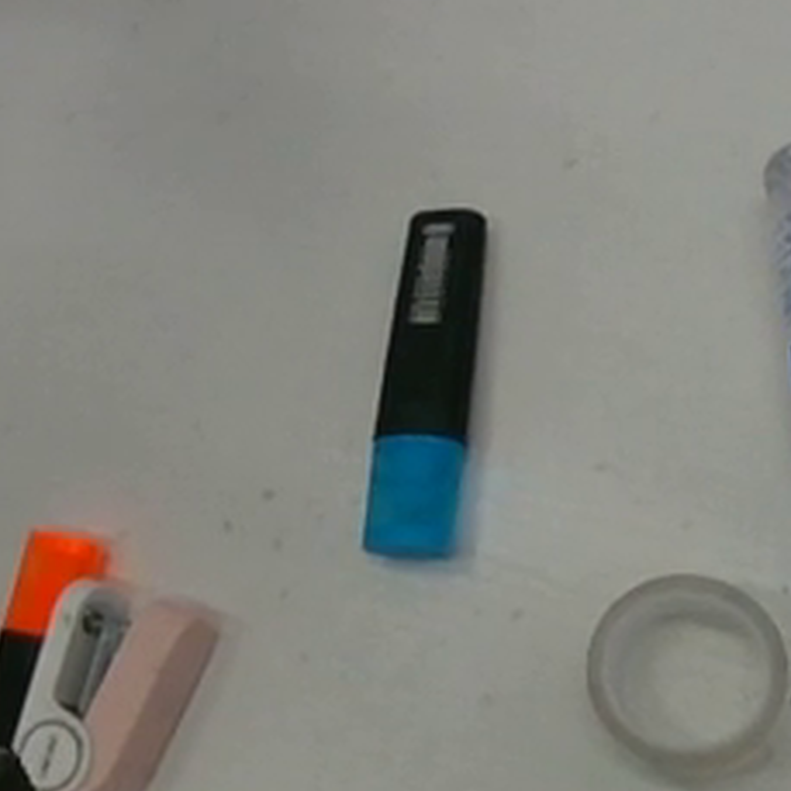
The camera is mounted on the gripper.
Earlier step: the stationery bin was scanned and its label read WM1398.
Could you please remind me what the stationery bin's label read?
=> It read WM1398.
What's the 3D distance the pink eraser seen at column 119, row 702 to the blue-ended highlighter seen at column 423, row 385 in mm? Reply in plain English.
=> Somewhere around 124 mm.
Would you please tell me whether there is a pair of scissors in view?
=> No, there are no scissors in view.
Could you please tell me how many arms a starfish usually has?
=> A starfish usually has five arms.
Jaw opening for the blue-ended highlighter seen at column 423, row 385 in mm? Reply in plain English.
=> Looks like 25 mm.
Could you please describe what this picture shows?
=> A black highlighter with a blue end lies on a pale surface, with a clear ring-shaped object at the lower right, an orange-ended highlighter, a white item and a pink block at the lower left, and part of another object at the right edge.
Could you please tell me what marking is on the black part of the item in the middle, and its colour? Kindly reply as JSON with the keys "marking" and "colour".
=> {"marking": "a strip of printed lettering", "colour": "silver-grey"}
